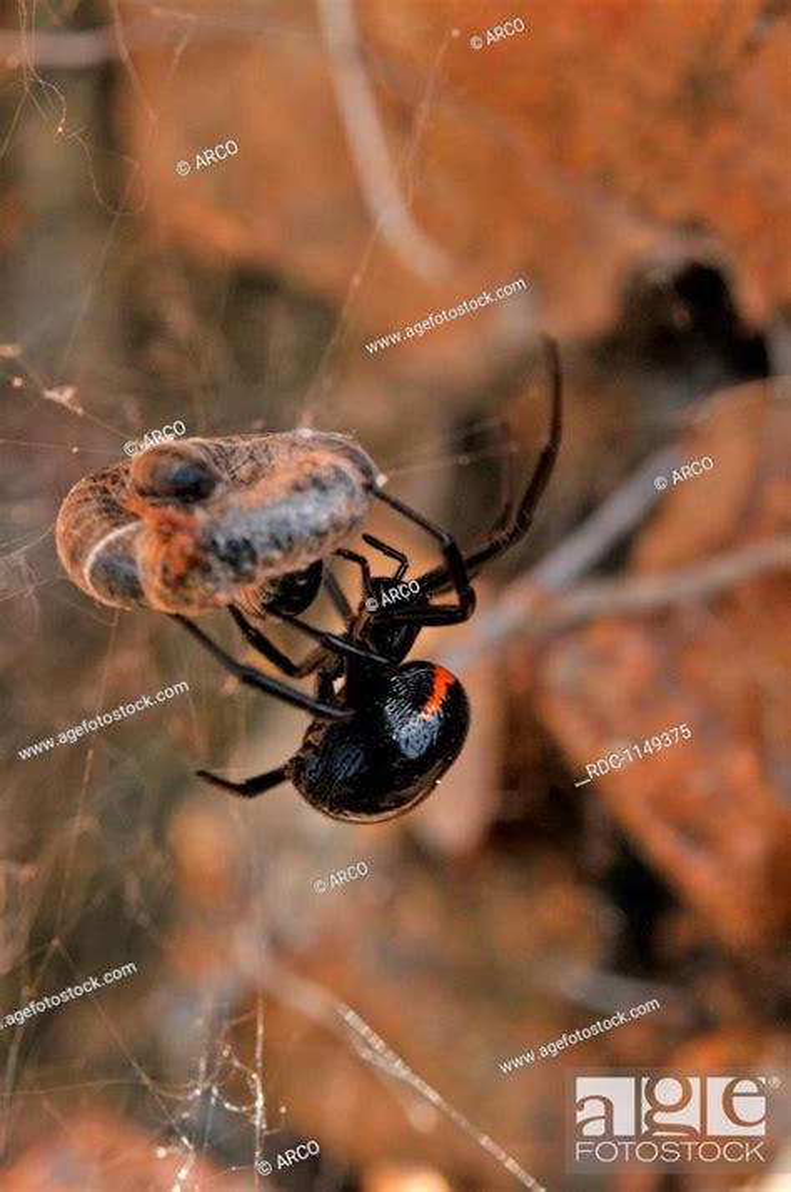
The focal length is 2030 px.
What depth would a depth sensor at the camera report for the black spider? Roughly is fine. Roughly 0.11 m
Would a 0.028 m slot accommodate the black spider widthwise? Yes
